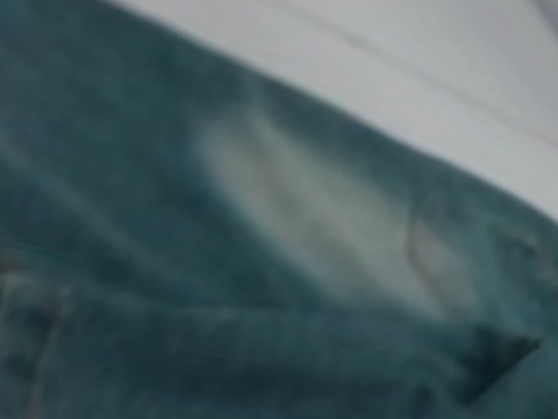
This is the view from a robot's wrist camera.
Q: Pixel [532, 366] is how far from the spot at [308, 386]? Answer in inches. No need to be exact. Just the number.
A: 4
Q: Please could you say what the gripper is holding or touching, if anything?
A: No gripper is visible in the photo, so nothing can be seen being held or touched by one.
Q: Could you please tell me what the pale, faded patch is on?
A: Blue-green, denim-like fabric
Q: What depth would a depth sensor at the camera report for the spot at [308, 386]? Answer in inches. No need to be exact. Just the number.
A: 13
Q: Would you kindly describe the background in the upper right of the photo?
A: It is a plain, pale whitish-grey surface with a faint line across it.
